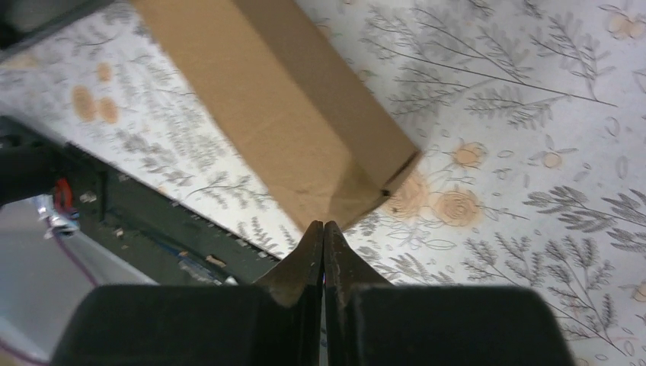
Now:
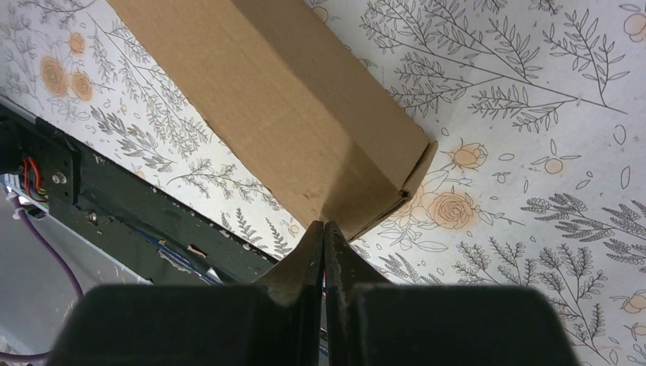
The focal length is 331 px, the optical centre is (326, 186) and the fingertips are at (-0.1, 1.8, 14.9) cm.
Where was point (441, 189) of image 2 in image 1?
[445, 188]
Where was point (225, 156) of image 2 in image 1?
[241, 168]
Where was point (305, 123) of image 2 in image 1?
[300, 126]
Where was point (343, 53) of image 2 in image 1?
[345, 66]
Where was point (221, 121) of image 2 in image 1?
[225, 120]
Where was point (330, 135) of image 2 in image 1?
[321, 137]
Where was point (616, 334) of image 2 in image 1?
[629, 324]
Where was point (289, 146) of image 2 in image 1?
[285, 145]
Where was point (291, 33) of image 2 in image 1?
[296, 49]
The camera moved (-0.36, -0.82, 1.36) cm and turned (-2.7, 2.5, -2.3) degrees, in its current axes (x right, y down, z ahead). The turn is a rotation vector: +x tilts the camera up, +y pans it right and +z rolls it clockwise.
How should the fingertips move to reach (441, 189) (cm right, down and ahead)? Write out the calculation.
In image 1: (445, 188)
Lens distortion: small
With the camera's turn undone = (445, 188) rotated by (2.7, -2.5, 2.3) degrees = (429, 177)
Parallax in x = 429 − 441 = -12 px
Pixels from centre = 429 − 326 = 103 px
Depth = (focal length × move right − pixels from centre × move ahead) / parallax = (331 × (-0.36) − 103 × 1.36) / (-12) = (-119.16 − 140.08) / (-12) = -259.24 / (-12) = 21.6 cm
Right of the camera = (x − centre x) × depth / focal length = (441 − 326) × 21.6 / 331 = 7.5 cm
Down from the camera = (y − centre y) × depth / focal length = (189 − 186) × 21.6 / 331 = 0.2 cm
Offset = (right, down, depth) − fingertips = (7.5, 0.2, 21.6) − (-0.1, 1.8, 14.9) = (7.6, -1.6, 6.7) cm
Between the fingers? no
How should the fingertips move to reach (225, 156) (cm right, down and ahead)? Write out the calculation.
In image 1: (241, 168)
Lens distortion: small
With the camera's turn undone = (241, 168) rotated by (2.7, -2.5, 2.3) degrees = (226, 148)
Parallax in y = 148 − 156 = -8 px, too small to triangulate
Estimated depth ≈ 28.2 cm
Right of the camera = (x − centre x) × depth / focal length = (225 − 326) × 28.2 / 331 = -8.6 cm
Down from the camera = (y − centre y) × depth / focal length = (156 − 186) × 28.2 / 331 = -2.6 cm
Offset = (right, down, depth) − fingertips = (-8.6, -2.6, 28.2) − (-0.1, 1.8, 14.9) = (-8.5, -4.4, 13.3) cm
Between the fingers? no
